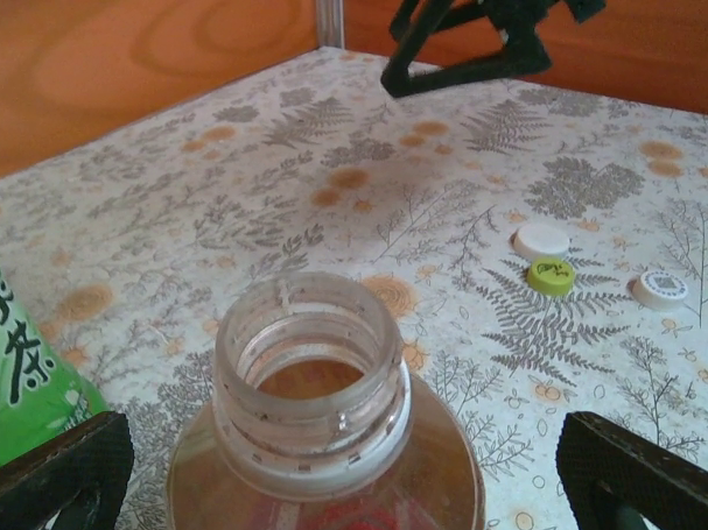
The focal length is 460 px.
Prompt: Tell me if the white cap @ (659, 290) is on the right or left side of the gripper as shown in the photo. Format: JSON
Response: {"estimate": "right"}

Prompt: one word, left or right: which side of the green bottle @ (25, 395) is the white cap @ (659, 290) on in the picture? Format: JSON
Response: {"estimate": "right"}

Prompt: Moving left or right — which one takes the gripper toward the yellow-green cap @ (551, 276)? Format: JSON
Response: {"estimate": "right"}

